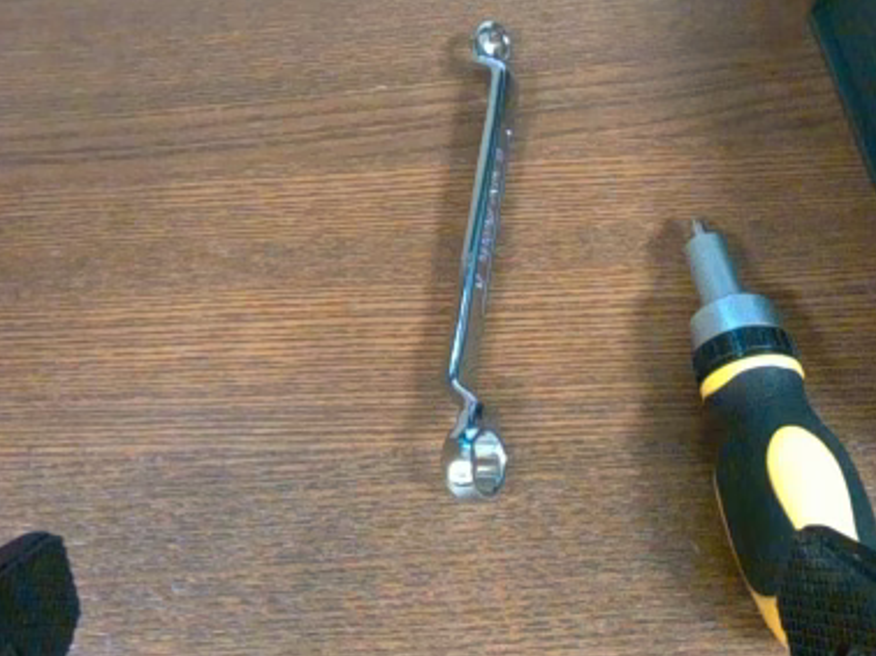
* **fingertip distance (the yellow-and-black screwdriver at (789, 485)):** 3.9 inches
* **the silver wrench at (473, 457) distance to camera:** 7.6 inches
* **sideways offset of the silver wrench at (473, 457) from fingertips:** 0.4 inches to the right
